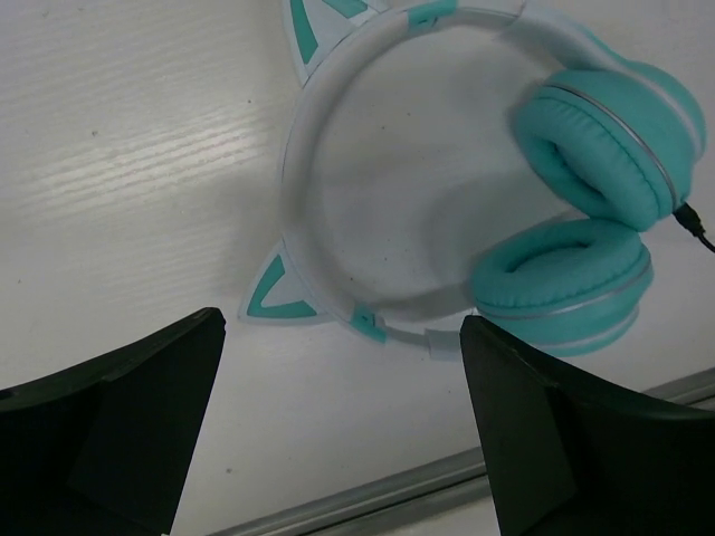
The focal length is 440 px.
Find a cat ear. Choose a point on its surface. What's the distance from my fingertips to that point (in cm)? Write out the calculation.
Where the fingertips would meet: at (339, 321), depth ≈ 14.9 cm
Cat ear: at (276, 298), depth ≈ 22.8 cm
Ahead = object depth - fingertip depth = 22.8 - 14.9 = 7.9 cm
Right of the fingertips ≈ -3.6 cm
Down from the fingertips ≈ -0.3 cm
Total distance = sqrt(ahead^2 + right^2 + down^2) = sqrt(7.9^2 + (-3.6)^2 + (-0.3)^2) = 8.7 cm
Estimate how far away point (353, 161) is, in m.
0.239
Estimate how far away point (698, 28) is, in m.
0.247
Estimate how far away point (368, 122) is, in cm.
23.4
